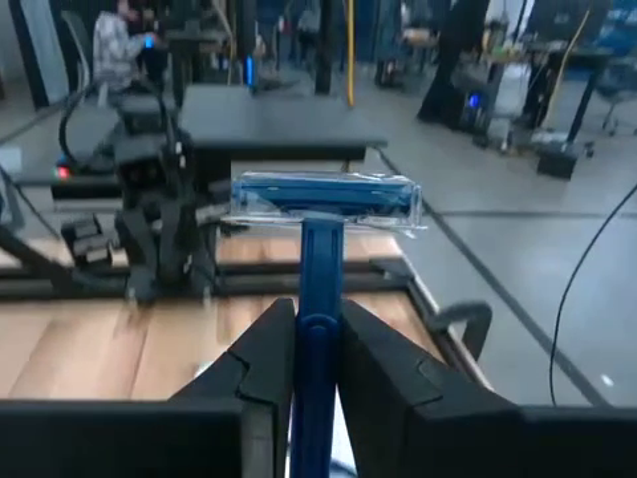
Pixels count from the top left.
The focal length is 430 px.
[request] Hey, which is nearer the camera, pixel 136,25 or pixel 551,110?
[A] pixel 136,25 [B] pixel 551,110
[reply] A
[request] What is the distance between pixel 354,221 and pixel 551,110, measured point to point?
[A] 3.37 metres [B] 12.37 metres [C] 5.20 metres [D] 8.02 metres
[reply] C
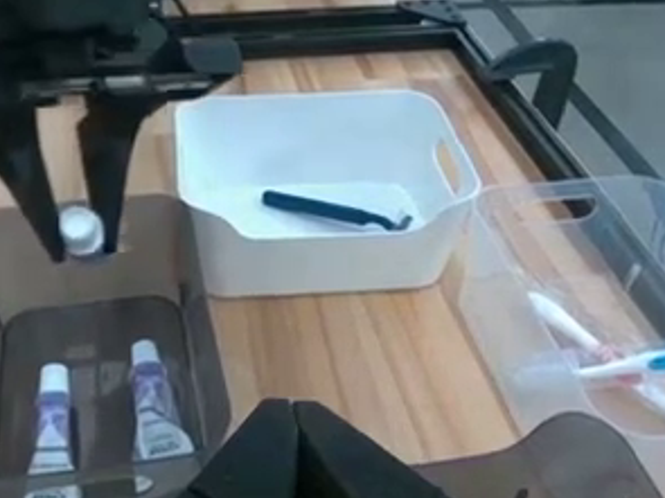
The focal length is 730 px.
[request] Hey, which is nearer the camera, pixel 524,116 or pixel 190,253?
[A] pixel 190,253 [B] pixel 524,116
[reply] A
[request] What is the distance between pixel 578,100 and pixel 424,285, measured point to point?
[A] 2.29 metres [B] 1.23 metres
[reply] A
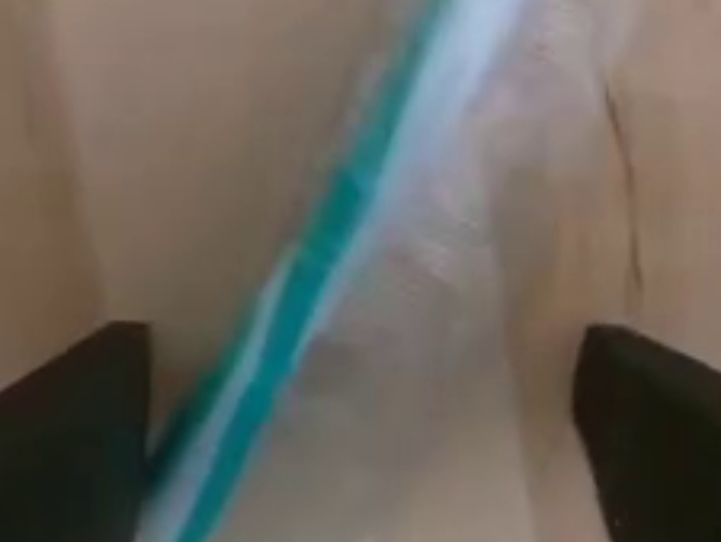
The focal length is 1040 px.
[request] What is the distance between pixel 235,210 and pixel 177,139, measured point to point?
[reply] 0.01 metres.
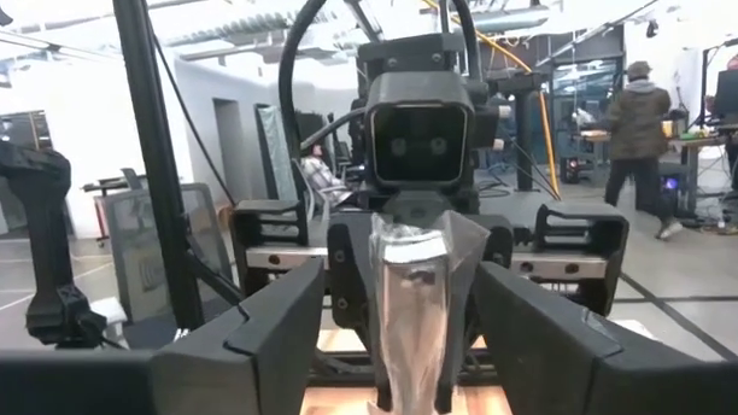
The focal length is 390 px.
[request] What is the distance between pixel 721,249 and pixel 509,296, measured point to point?
[A] 4.50 metres [B] 6.88 metres
[reply] A
